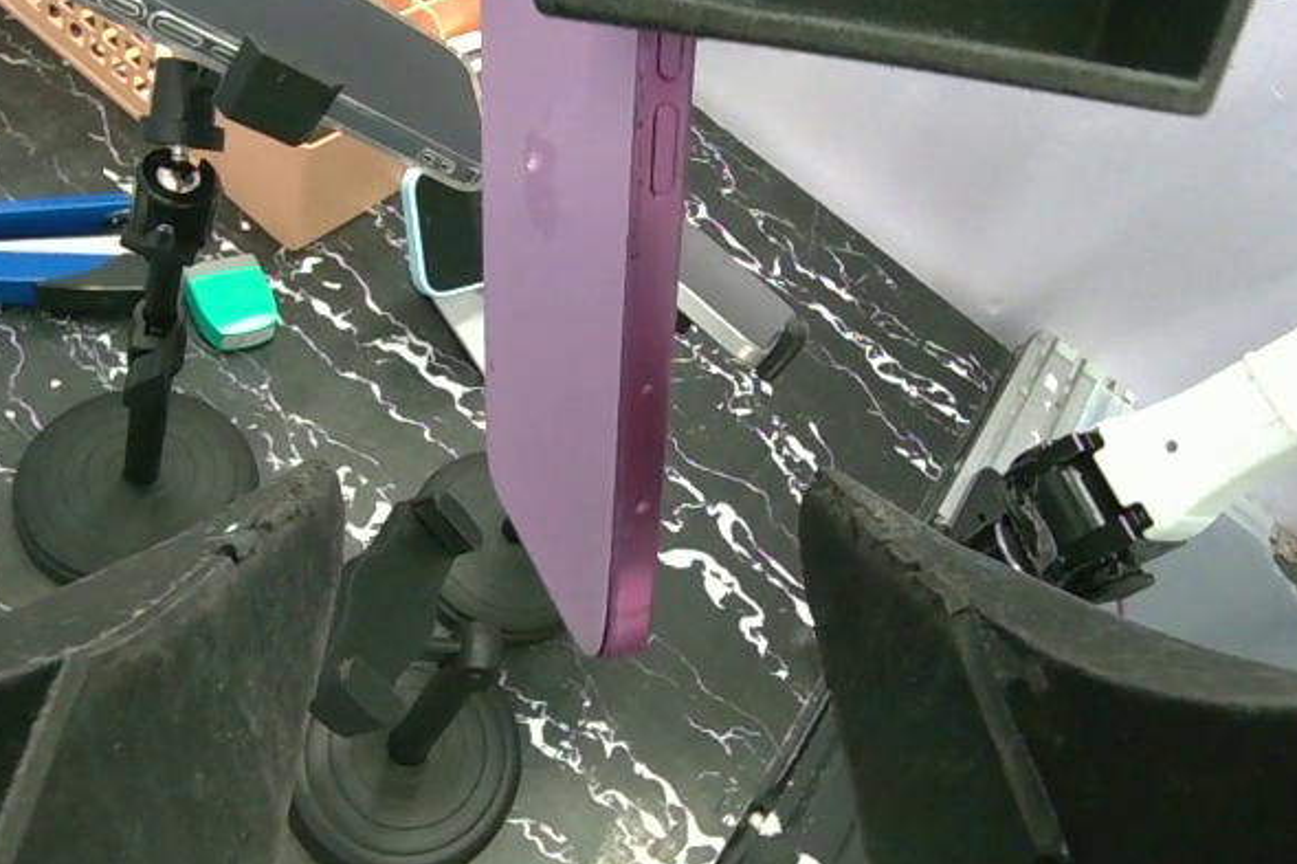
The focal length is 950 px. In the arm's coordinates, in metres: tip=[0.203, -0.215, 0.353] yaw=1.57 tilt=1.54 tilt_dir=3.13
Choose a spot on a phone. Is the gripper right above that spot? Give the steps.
Phone: at (447, 249)
Where the gripper would land: (567, 480)
Gap right in the picture ≈ 0.018 m (as if seen from straight overhead; perspective puts the point's pixel left of the landing spot)
Gap up in the picture ≈ 0.296 m
Picture right, in the arm's axes = (cos(yaw), sin(yaw)) = (cos(1.57), sin(1.57)) = (0.001, 1.000)
Picture up, in the arm's axes = (-sin(yaw), cos(yaw)) = (-1.000, 0.001)
Move = gap right × picture right + gap up × picture up = 0.018 × (0.001, 1.000) + 0.296 × (-1.000, 0.001) = (-0.296, 0.018) m
Target = tip + move = (0.203, -0.215) + (-0.296, 0.018) = (-0.093, -0.197) m
Length of the move = √((-0.296)² + 0.018²) = 0.297 m
Lined up (within 0.02 m)? 0.297 ≥ 0.02, so no
